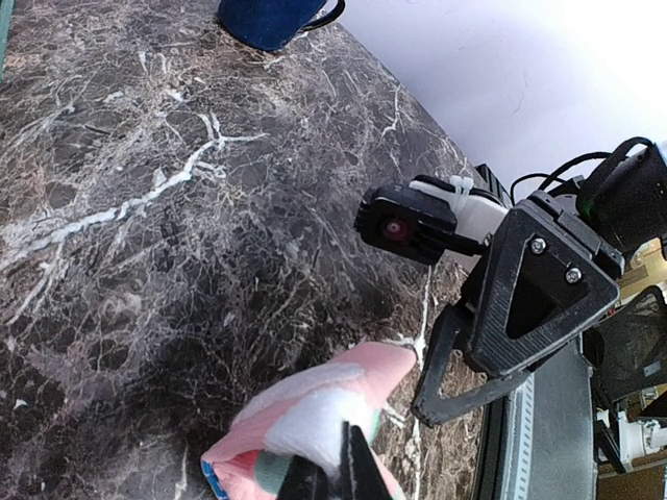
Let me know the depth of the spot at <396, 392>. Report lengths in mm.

Along the camera's viewing axis, the spot at <396, 392> is 240 millimeters out.

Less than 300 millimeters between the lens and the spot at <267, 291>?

yes

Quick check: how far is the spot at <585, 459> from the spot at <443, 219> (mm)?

The estimated distance from the spot at <443, 219> to the spot at <585, 459> is 653 millimeters.

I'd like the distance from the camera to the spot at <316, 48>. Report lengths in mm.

The spot at <316, 48> is at a depth of 390 millimeters.

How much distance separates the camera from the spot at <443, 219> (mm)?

The distance between the lens and the spot at <443, 219> is 181 millimeters.

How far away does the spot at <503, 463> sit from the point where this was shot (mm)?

From the lens, the spot at <503, 463> is about 293 millimeters away.

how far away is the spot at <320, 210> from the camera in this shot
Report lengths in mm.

From the lens, the spot at <320, 210> is about 268 millimeters away.

